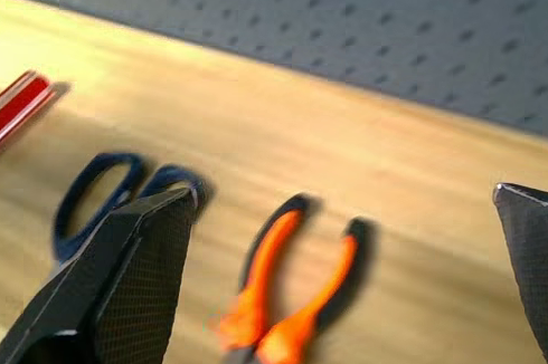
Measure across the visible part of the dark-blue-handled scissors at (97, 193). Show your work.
Real size ≈ 7.0 cm
Endpoints: (53, 238), (136, 154)
Apparent size = √((136 - 53)² + (238 - 154)²) = 118 px
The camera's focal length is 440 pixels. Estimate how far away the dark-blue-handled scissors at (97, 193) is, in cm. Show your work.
Depth = focal length × real size / apparent size = 440 × 7.0 / 118 = 26.1 cm
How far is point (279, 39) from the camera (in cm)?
31.3
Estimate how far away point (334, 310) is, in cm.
21.8
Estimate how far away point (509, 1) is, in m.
0.221
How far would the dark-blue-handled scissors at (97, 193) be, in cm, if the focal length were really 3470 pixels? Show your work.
Depth = focal length × real size / apparent size = 3470 × 7.0 / 118 = 205.8 cm
